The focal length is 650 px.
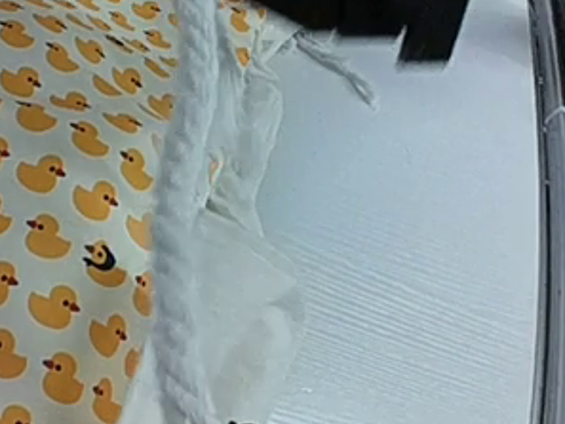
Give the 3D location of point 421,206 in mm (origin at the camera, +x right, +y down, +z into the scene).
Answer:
(114, -3, 526)

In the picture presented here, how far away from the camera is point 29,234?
0.207 metres

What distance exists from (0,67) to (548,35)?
0.650 metres

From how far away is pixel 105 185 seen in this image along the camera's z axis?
0.750 feet

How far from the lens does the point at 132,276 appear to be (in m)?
0.221

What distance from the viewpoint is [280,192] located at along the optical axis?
478mm

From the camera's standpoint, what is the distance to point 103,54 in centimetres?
27.3

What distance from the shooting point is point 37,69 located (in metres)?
0.240

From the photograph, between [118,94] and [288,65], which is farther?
[288,65]

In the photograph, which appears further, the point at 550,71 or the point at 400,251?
the point at 550,71

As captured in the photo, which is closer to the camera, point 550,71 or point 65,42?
point 65,42

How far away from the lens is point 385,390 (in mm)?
441

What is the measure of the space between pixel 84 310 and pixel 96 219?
33 mm

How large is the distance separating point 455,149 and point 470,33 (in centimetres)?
16.8

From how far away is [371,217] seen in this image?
0.501 meters

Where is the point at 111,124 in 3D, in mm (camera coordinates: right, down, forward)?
(-67, -34, 245)

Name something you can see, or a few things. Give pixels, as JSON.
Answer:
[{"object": "white tie cord", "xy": [179, 227]}]

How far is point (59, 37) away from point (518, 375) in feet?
1.384
